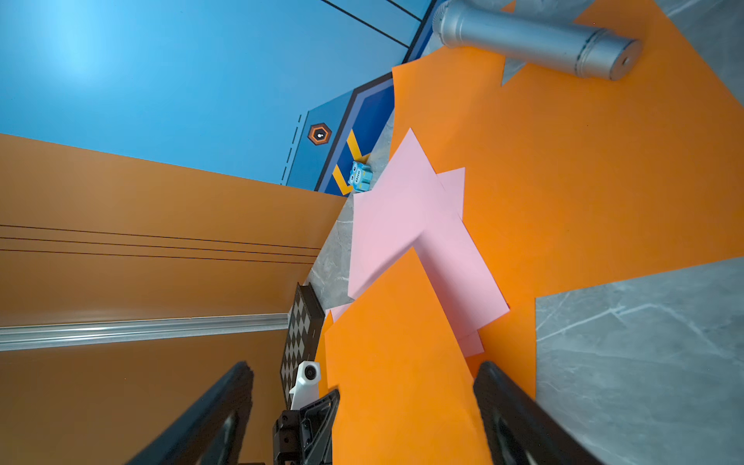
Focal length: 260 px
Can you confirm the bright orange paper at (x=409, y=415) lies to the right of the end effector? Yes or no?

Yes

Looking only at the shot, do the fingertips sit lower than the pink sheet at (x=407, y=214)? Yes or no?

Yes.

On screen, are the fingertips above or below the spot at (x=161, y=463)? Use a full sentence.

In the picture, the fingertips are above the spot at (x=161, y=463).

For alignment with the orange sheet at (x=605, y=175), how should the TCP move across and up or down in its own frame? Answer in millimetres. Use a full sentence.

The alignment correction needed for the orange sheet at (x=605, y=175) in the gripper's frame is 192mm right and 29mm up.

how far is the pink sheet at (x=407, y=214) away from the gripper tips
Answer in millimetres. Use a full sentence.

The separation between the fingertips and the pink sheet at (x=407, y=214) measures 344mm.

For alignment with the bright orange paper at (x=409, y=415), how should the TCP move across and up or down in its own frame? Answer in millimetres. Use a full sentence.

To center the bright orange paper at (x=409, y=415) on the tool axis, the gripper moves 43mm right and 177mm down.

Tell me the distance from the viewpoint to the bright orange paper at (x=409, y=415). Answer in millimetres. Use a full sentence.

The camera is separated from the bright orange paper at (x=409, y=415) by 252mm.

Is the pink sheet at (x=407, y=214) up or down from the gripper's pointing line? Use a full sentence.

In the gripper's frame, the vertical direction toward the pink sheet at (x=407, y=214) is down.

